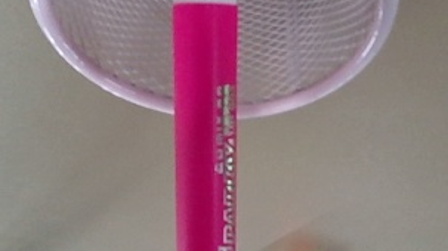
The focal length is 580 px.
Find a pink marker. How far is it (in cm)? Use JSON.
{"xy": [204, 9], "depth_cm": 11.5}
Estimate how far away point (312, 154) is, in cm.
38.3
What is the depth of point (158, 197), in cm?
44.0
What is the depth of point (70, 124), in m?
0.353
